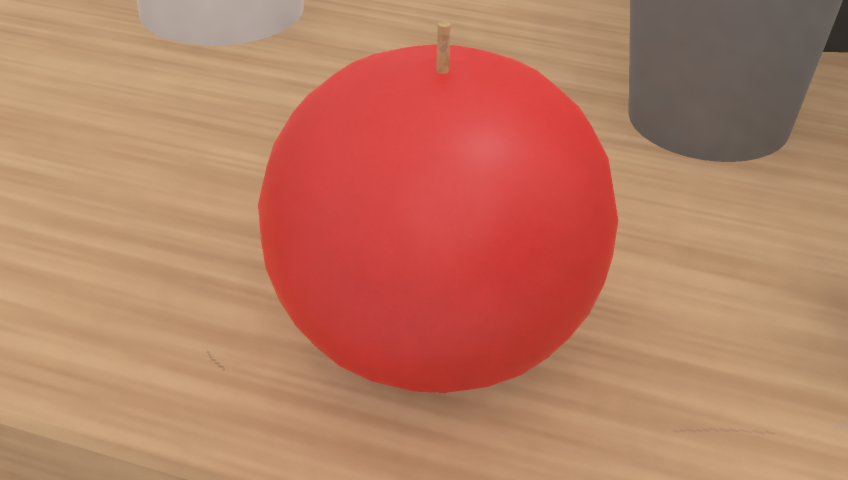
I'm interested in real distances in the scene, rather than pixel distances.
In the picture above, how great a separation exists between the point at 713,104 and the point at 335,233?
0.152 metres

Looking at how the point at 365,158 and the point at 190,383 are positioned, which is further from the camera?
the point at 190,383

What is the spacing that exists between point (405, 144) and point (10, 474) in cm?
12.3

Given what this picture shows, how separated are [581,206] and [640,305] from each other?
68 mm

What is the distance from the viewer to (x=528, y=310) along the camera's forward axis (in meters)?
0.217

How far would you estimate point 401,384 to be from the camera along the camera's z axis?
231mm

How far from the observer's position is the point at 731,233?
0.305 m

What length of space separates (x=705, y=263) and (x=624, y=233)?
0.023 metres

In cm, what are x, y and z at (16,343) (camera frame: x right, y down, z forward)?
(-9.5, 2.4, 26.3)

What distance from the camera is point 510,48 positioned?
39.3 cm

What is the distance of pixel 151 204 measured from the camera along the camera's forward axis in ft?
1.019

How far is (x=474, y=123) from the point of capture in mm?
214

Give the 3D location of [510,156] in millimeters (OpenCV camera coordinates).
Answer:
(16, -16, 212)

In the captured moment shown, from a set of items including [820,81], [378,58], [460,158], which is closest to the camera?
[460,158]

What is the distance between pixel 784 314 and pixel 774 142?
7.6 centimetres

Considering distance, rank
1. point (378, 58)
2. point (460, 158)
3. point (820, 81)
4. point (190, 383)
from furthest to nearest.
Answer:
point (820, 81) > point (190, 383) > point (378, 58) > point (460, 158)

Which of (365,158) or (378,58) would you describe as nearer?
(365,158)

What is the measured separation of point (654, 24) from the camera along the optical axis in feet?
1.047

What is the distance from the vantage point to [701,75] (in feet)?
1.040

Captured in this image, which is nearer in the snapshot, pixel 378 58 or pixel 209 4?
pixel 378 58

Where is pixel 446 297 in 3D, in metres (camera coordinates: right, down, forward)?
(0.004, 0.011, 0.211)

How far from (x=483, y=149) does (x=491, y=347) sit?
0.039 metres

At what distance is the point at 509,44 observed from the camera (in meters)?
0.395
